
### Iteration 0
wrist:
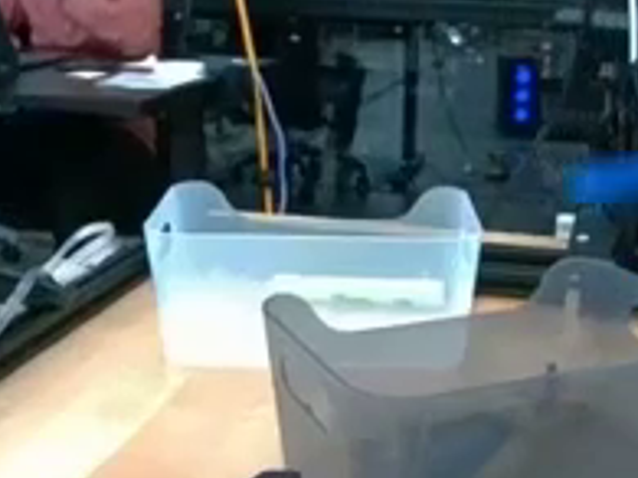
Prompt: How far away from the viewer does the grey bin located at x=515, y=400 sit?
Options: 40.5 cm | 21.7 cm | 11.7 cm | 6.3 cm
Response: 40.5 cm

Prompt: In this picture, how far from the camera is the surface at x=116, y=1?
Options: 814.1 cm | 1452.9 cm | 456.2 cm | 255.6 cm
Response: 255.6 cm

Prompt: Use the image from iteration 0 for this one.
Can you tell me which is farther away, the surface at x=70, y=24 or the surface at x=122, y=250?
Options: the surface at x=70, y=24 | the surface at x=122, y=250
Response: the surface at x=70, y=24

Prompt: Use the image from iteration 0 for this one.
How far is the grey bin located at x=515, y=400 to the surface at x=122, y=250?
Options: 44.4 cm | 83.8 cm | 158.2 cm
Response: 44.4 cm


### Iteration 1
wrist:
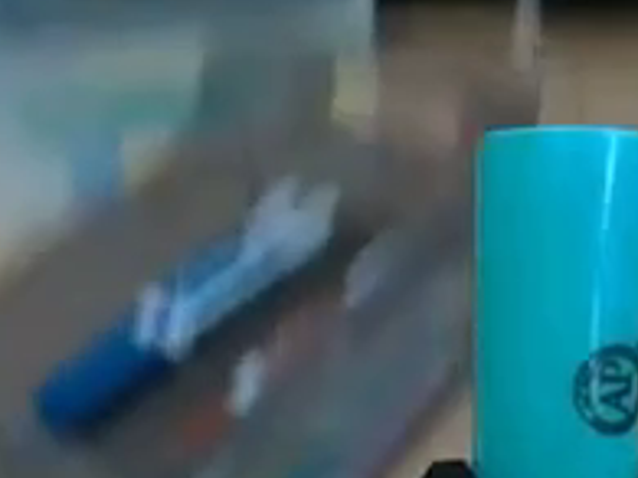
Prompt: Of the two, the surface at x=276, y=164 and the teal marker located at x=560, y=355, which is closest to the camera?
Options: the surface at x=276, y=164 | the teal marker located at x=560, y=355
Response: the teal marker located at x=560, y=355

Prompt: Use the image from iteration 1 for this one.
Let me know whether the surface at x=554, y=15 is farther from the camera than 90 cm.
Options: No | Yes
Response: No

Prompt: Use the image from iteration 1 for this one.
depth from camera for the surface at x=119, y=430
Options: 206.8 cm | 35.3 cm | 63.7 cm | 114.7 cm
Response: 35.3 cm

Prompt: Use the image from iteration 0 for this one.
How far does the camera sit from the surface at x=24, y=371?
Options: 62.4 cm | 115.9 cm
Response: 62.4 cm

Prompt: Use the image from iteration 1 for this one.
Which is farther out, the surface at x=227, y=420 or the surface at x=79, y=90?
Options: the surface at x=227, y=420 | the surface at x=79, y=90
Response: the surface at x=79, y=90

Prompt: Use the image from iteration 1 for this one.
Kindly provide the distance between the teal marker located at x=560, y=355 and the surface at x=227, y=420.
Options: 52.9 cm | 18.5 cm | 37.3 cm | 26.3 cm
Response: 26.3 cm

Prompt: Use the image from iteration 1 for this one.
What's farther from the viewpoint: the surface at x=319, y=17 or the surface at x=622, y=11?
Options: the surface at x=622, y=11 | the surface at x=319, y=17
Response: the surface at x=622, y=11

